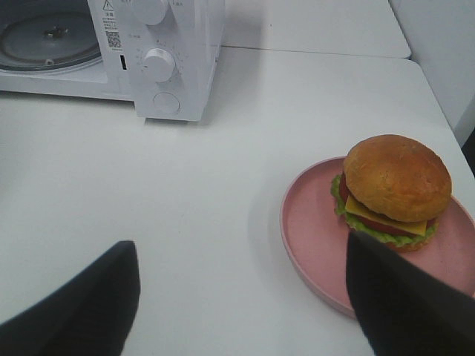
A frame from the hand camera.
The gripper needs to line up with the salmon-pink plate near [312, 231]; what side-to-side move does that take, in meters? Best guess: 0.084m to the right.
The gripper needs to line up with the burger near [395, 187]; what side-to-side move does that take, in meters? Best guess: 0.149m to the right.
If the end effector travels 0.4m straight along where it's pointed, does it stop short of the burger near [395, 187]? No
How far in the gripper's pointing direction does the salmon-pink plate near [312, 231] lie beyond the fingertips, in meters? About 0.266m along the axis.
